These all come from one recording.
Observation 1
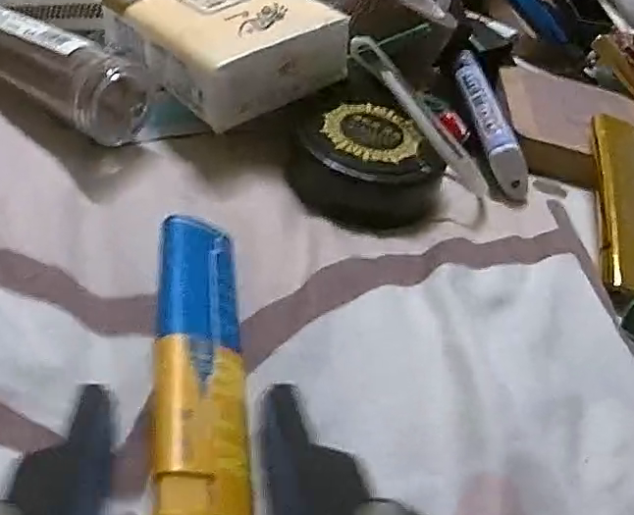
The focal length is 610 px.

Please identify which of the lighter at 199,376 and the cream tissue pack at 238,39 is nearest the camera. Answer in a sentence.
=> Out of the lighter at 199,376 and the cream tissue pack at 238,39, closest to the camera is the lighter.
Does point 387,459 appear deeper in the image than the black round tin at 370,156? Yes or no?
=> no
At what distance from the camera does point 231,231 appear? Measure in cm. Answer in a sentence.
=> The depth at point 231,231 is 16.0 centimeters.
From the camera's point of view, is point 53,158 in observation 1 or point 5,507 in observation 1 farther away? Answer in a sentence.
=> Checking point 5,507 in observation 1 against point 53,158 in observation 1, the farther from the camera turns out to be point 53,158 in observation 1.
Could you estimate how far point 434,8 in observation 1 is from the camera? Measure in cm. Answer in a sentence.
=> Point 434,8 in observation 1 has a depth from the camera of 21.0 centimeters.
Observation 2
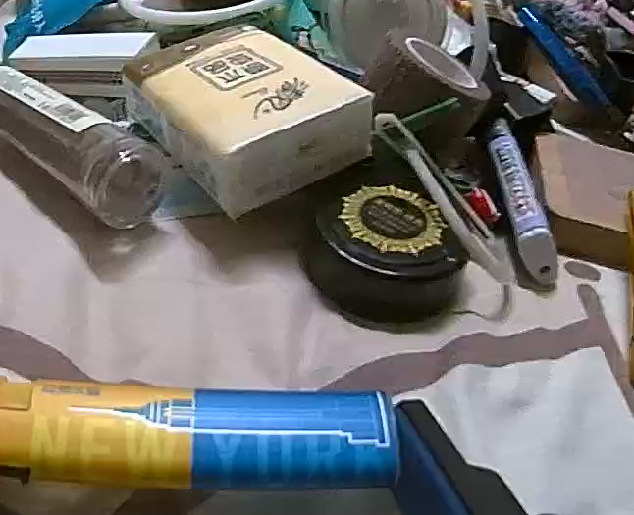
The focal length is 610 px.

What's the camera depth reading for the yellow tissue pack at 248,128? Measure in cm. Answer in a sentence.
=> The yellow tissue pack at 248,128 has a depth from the camera of 16.1 centimeters.
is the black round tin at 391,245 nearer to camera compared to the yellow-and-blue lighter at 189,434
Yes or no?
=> no
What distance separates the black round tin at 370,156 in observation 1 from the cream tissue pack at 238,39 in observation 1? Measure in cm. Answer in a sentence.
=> A straight line from the black round tin at 370,156 in observation 1 to the cream tissue pack at 238,39 in observation 1 would be 5.0 centimeters long.
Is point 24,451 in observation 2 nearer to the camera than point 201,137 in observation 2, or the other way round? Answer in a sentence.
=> When point 201,137 in observation 2 and point 24,451 in observation 2 are compared by distance to the camera, the closer is point 24,451 in observation 2.
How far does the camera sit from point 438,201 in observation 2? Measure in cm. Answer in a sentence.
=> The estimated depth of point 438,201 in observation 2 from the camera is 17.1 centimeters.
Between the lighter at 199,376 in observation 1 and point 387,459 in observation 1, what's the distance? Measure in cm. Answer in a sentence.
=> The real-world distance between the lighter at 199,376 in observation 1 and point 387,459 in observation 1 is approximately 4.3 centimeters.
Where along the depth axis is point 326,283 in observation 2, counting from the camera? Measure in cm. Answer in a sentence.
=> Measured from the camera, point 326,283 in observation 2 is 16.7 centimeters away.
